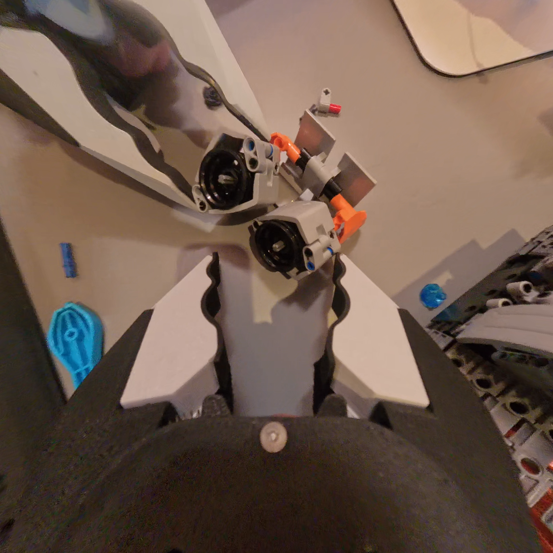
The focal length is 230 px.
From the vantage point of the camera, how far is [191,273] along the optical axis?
0.109 metres

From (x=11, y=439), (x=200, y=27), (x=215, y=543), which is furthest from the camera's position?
(x=11, y=439)

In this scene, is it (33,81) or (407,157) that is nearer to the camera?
(33,81)

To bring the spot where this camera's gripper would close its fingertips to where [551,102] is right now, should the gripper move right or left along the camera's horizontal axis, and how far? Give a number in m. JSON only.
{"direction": "right", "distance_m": 0.230}

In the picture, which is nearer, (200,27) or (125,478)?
(125,478)

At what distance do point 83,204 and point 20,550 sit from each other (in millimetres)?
182

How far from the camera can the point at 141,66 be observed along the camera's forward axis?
154 millimetres

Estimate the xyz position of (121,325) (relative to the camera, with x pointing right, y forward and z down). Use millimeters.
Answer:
(-100, 150, 31)

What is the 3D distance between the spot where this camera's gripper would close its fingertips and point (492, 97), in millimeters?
226

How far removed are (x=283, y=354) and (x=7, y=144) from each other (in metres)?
0.246

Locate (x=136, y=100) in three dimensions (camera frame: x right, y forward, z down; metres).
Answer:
(-0.107, 0.178, -0.135)

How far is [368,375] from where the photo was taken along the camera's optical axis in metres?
0.066

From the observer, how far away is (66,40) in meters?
0.112

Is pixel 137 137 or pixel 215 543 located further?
pixel 137 137

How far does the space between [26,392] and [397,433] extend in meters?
0.185

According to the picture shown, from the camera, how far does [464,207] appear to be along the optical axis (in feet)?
0.576

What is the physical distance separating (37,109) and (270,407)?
0.194 metres

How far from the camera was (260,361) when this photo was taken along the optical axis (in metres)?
0.151

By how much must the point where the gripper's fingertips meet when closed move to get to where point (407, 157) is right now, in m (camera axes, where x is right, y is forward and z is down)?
(0.101, 0.028, -0.078)

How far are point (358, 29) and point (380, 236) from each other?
0.603ft

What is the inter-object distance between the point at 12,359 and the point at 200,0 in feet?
0.666

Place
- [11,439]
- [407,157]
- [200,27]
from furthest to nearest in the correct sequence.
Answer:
[407,157] → [11,439] → [200,27]

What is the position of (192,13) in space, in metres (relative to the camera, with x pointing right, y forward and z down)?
(-0.035, 0.096, -0.109)

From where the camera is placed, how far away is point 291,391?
149 millimetres

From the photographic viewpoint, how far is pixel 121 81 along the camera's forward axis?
138 mm

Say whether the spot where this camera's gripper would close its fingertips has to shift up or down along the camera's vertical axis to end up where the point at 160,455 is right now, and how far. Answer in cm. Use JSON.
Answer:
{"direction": "down", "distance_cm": 5.1}

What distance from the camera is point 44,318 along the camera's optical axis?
14.8 cm
